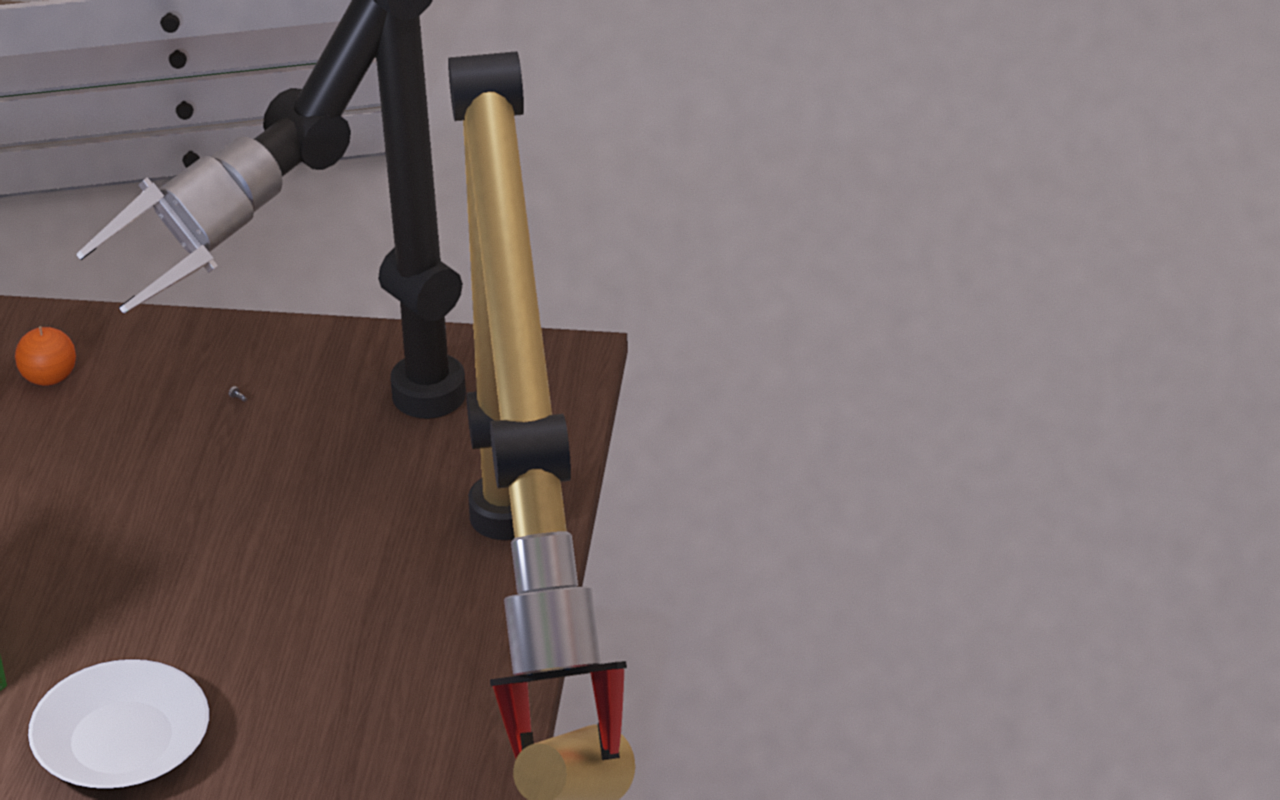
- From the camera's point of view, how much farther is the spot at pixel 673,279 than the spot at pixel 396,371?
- 125 cm
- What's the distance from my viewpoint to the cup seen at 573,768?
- 228 cm
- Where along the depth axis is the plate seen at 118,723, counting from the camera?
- 265 cm
